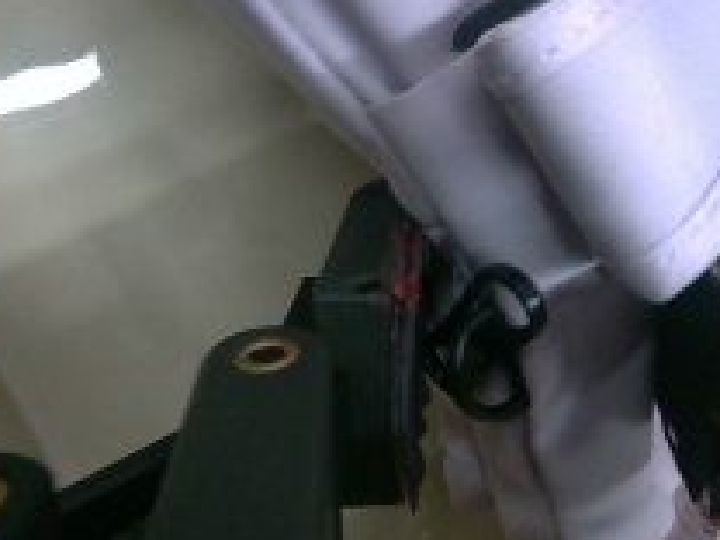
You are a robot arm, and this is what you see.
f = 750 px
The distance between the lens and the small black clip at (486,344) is eighty-six millimetres.
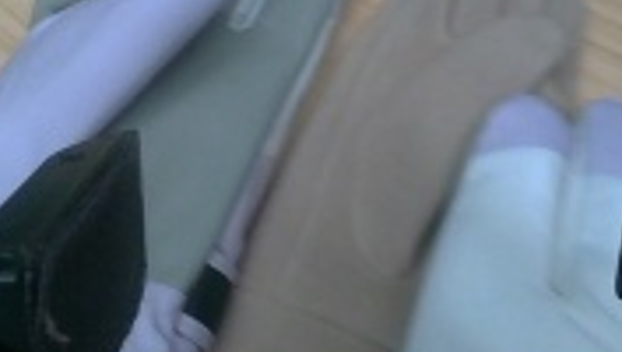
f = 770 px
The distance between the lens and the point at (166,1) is two hundred thirty-four millimetres.
